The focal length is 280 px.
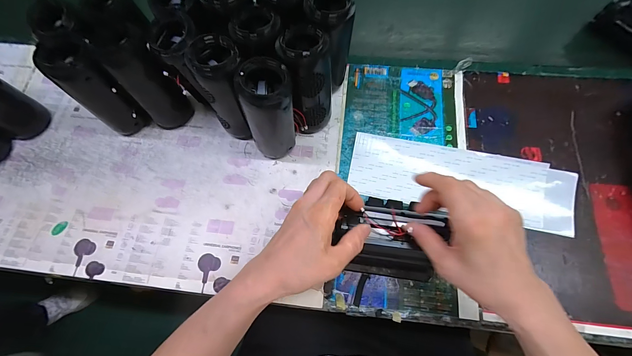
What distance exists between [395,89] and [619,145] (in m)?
0.327

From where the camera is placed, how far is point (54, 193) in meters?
0.416

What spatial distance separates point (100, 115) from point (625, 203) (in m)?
0.742

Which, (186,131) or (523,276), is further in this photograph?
(186,131)

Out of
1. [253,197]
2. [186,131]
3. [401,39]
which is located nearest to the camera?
[253,197]

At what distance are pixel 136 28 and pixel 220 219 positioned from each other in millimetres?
260

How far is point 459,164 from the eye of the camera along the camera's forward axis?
39.7 centimetres

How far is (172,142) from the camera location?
1.441ft

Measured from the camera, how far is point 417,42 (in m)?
0.494

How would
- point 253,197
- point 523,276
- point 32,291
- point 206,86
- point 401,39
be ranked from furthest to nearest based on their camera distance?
point 32,291 → point 401,39 → point 253,197 → point 206,86 → point 523,276

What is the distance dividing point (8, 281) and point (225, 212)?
1.192m

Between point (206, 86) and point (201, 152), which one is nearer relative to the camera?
point (206, 86)

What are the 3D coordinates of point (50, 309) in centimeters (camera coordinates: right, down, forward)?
(-97.8, 48.2, 101.9)

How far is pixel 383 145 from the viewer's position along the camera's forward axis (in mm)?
412

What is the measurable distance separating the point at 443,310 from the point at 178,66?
44.2 cm

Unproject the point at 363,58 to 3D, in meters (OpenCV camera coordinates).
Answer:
(0.084, -0.210, 0.488)

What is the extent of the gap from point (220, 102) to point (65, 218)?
29.2cm

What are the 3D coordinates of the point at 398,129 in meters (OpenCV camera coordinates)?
(0.129, -0.076, 0.433)

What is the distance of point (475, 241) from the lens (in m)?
0.239

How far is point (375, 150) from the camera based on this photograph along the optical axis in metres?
0.412

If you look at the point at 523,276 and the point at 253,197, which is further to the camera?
the point at 253,197

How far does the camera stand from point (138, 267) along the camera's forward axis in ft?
1.215

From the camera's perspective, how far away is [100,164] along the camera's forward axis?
432 millimetres
